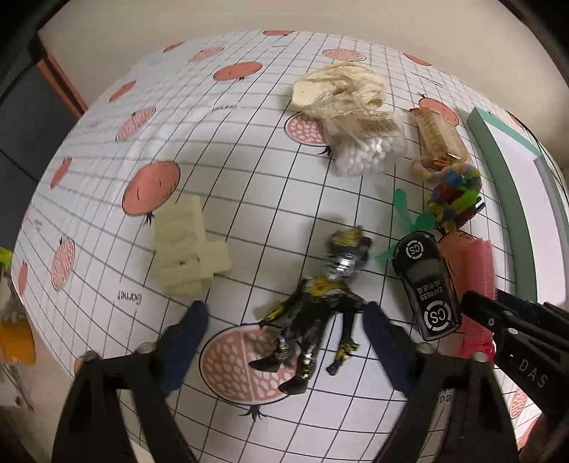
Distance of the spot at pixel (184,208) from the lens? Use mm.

116mm

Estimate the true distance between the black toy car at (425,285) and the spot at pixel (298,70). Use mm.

298mm

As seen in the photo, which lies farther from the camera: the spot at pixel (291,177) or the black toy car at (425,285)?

the spot at pixel (291,177)

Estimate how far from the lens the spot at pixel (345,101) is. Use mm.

139mm

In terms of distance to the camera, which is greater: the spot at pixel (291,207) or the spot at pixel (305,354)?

the spot at pixel (291,207)

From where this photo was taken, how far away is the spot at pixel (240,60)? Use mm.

254mm

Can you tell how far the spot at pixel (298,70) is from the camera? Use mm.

231mm

